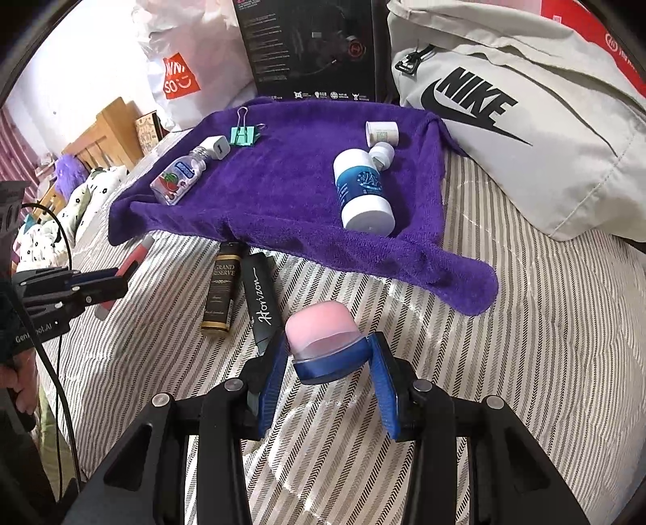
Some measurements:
### If the two objects switched spots, which would shift right in the camera's view, the small white bottle @ (185, 170) or the small white cap @ (382, 152)? Return JSON.
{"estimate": "the small white bottle"}

### In the picture, is moving to the pink tube @ (133, 261) from the centre a move towards or away from the left edge? Return JSON.
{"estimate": "towards"}

### If this photo were mirrored horizontally, which would appear on the right, the pink tube @ (133, 261) or the small white cap @ (382, 152)? Return JSON.
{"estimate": "the pink tube"}

### In a depth image where larger numbers mean farther from the camera, which would have the larger value, the small white bottle @ (185, 170) or the pink tube @ (133, 261)? Return JSON.
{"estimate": "the small white bottle"}

### Suppose a coordinate system puts the pink lid @ (324, 328) at a higher x than the small white bottle @ (185, 170). Toward which image side, right or left, does x increase? Return JSON.
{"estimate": "right"}

